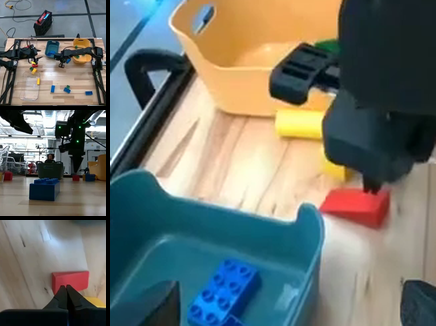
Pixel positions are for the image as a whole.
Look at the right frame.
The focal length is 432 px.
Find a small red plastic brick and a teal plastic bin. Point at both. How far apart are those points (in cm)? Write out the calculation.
Small red plastic brick: pixel (356, 204), depth ≈ 39.5 cm
Teal plastic bin: pixel (112, 250), depth ≈ 39.7 cm
Offset in the image plane ≈ 22.9 cm
Depth offset = 39.7 - 39.5 = 0.2 cm
Total distance = √(offset in the image plane² + depth offset²) = √(22.9² + 0.2²) = 22.9 cm
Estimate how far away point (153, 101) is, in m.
0.569
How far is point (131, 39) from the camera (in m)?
2.805
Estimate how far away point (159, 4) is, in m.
3.071
